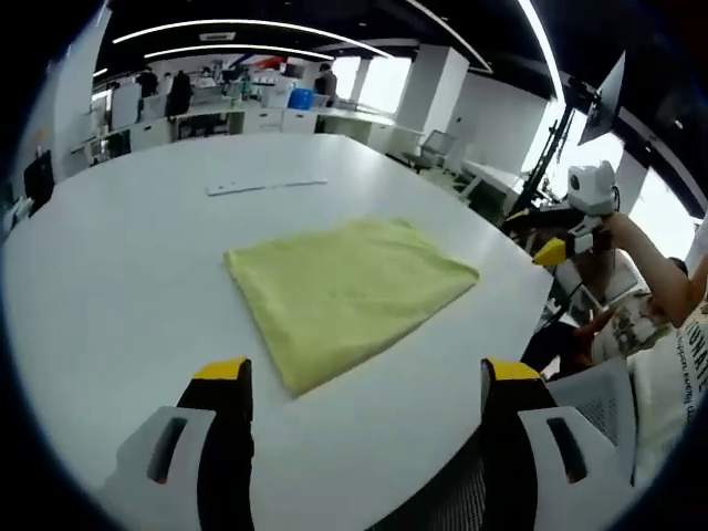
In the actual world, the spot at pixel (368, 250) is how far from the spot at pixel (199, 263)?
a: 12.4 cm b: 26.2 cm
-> b
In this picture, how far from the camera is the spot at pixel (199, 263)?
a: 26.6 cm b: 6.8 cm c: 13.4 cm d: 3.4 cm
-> a
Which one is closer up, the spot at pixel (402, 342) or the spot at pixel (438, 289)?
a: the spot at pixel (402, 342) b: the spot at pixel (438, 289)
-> a
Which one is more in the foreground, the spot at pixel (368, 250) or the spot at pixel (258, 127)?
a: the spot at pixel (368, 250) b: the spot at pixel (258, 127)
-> a
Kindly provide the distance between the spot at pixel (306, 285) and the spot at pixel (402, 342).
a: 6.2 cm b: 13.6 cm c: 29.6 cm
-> b
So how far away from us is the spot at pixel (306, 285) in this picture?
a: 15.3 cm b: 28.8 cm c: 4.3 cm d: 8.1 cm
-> b
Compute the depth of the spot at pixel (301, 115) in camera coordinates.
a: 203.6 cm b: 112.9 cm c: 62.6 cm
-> a
